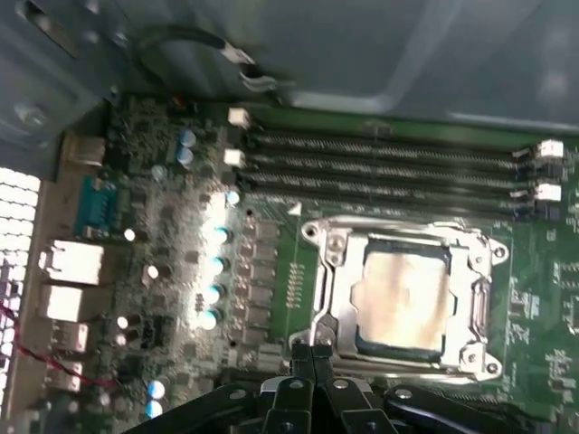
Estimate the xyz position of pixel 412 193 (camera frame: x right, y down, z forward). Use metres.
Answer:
(0.063, -0.014, 0.179)

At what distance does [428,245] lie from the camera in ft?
0.57

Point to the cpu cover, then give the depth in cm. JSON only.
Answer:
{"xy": [336, 270], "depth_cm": 17.4}

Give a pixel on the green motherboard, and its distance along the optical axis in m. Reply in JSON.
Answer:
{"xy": [163, 234], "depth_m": 0.183}

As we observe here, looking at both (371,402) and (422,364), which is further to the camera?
(422,364)

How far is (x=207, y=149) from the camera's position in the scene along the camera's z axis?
7.33 inches

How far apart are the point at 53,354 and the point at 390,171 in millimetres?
183

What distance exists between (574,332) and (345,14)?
0.592 feet

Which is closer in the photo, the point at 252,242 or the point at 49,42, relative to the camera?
the point at 49,42

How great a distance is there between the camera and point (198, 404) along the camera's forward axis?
0.10 meters

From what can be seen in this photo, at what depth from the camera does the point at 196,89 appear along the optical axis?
18.0 centimetres

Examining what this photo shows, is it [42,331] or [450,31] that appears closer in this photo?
[450,31]

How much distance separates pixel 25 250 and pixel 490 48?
0.633ft

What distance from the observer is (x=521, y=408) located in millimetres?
170

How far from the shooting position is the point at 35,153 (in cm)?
14.5

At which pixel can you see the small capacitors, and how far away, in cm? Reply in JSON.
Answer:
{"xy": [214, 264], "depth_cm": 17.3}

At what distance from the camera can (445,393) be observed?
0.17 m

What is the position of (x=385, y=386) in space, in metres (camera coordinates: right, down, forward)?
(0.047, 0.080, 0.172)

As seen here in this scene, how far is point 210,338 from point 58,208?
9.3 centimetres

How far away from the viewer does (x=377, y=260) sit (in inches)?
6.75
